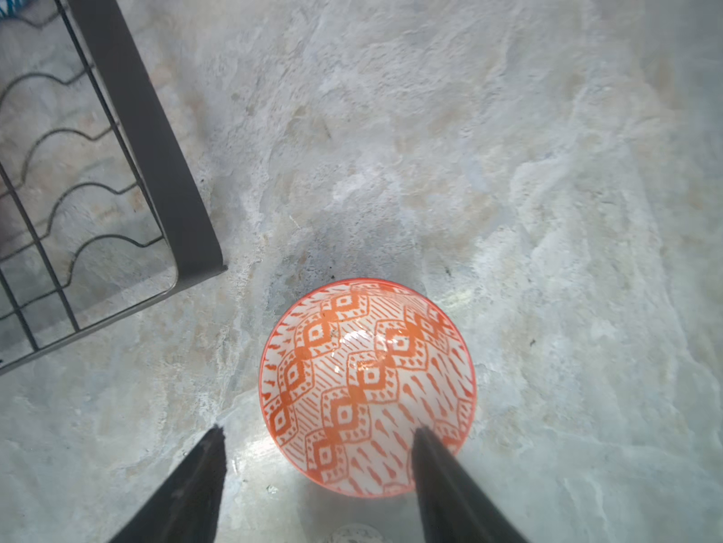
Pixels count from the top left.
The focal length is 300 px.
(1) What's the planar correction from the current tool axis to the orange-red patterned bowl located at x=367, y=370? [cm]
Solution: 3.0 right, then 4.0 down
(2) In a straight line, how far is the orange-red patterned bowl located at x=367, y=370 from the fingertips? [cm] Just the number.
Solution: 8.8
